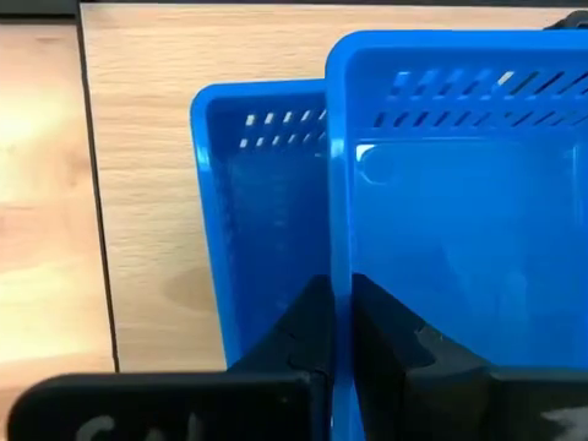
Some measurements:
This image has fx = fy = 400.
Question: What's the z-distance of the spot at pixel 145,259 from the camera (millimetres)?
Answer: 190 mm, roughly.

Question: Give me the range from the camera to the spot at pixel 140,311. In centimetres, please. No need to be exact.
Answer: About 19 cm from the camera.

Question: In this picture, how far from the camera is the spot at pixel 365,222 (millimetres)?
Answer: Maybe 154 mm.

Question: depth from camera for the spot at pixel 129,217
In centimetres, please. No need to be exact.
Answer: I'd estimate 19 cm.

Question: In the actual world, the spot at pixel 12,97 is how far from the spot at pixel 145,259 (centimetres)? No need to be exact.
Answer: Close to 12 cm.

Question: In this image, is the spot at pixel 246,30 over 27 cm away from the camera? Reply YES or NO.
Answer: NO

